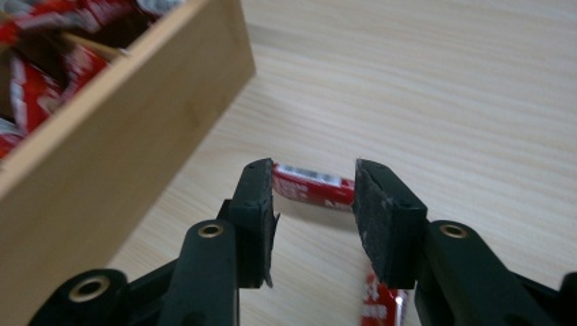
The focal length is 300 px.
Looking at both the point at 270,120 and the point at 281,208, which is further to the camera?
the point at 270,120

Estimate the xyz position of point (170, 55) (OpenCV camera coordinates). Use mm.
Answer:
(-60, -55, 151)

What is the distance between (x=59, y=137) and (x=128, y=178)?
4.3cm

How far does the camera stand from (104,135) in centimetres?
13.3

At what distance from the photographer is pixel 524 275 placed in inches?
5.57

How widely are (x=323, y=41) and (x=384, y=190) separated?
201 mm

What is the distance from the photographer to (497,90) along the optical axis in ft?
0.668

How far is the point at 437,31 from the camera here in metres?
0.241

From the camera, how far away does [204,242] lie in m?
0.064

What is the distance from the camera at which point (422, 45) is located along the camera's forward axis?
23.5cm

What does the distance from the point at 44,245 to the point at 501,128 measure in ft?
0.835

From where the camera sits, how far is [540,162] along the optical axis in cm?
17.2

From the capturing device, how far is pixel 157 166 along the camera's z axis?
0.171 metres

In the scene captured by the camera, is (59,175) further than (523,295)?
Yes

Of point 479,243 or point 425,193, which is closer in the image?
point 479,243

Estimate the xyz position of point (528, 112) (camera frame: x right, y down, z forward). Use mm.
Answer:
(157, -33, 192)

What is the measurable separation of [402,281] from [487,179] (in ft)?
0.421

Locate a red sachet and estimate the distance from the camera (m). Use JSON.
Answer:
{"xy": [312, 185], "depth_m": 0.154}
